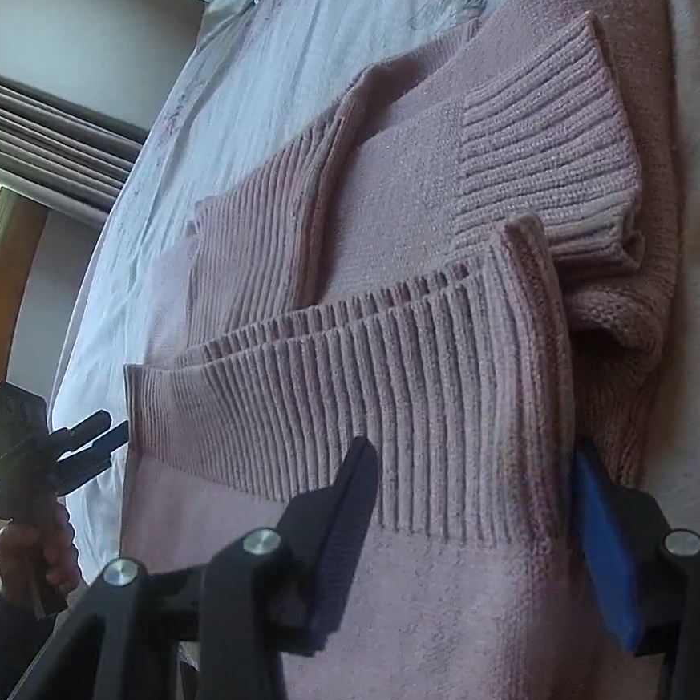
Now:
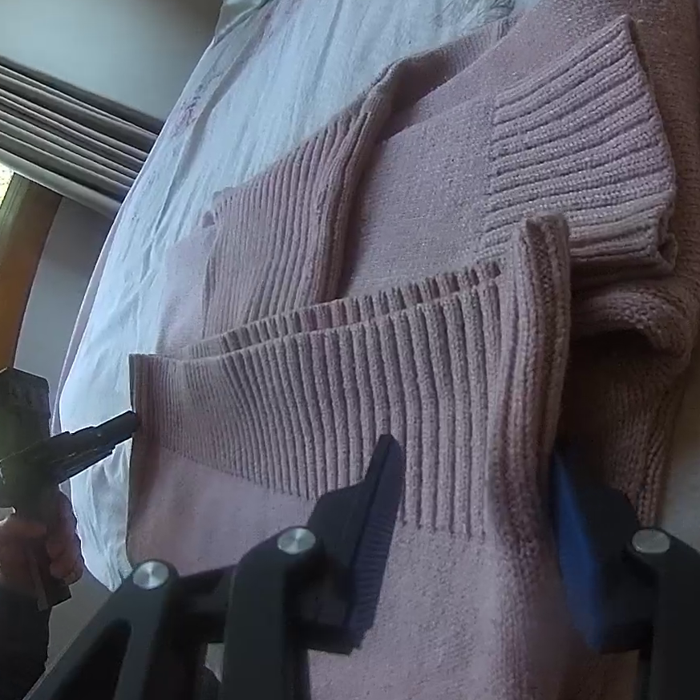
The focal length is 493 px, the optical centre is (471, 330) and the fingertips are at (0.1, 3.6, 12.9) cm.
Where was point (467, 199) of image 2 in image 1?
[438, 202]
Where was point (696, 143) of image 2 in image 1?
[664, 138]
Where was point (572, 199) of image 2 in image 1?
[538, 199]
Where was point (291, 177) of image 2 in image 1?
[268, 185]
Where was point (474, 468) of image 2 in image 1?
[450, 470]
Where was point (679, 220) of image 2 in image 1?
[646, 216]
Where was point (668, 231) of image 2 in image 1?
[634, 228]
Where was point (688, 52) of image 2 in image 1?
[656, 46]
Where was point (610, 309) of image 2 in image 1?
[577, 309]
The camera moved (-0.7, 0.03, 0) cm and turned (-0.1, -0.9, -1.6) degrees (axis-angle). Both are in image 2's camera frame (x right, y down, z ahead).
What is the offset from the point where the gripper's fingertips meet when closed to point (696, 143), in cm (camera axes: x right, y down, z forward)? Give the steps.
In image 1: (664, 138)
Lens distortion: too large to triangulate
Depth by eye ≈ 13.6 cm
Right of the camera ≈ 7.1 cm
Down from the camera ≈ -5.9 cm
From the fingertips = (right, down, depth) - fingertips = (7.1, -5.9, 13.6) - (0.1, 3.6, 12.9) = (7.0, -9.5, 0.7) cm
Between the fingers? no
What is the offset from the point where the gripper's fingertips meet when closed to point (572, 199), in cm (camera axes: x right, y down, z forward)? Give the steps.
In image 1: (538, 199)
Lens distortion: too large to triangulate
Depth by eye ≈ 14.4 cm
Right of the camera ≈ 3.1 cm
Down from the camera ≈ -4.0 cm
From the fingertips = (right, down, depth) - fingertips = (3.1, -4.0, 14.4) - (0.1, 3.6, 12.9) = (3.0, -7.6, 1.5) cm
Between the fingers? no
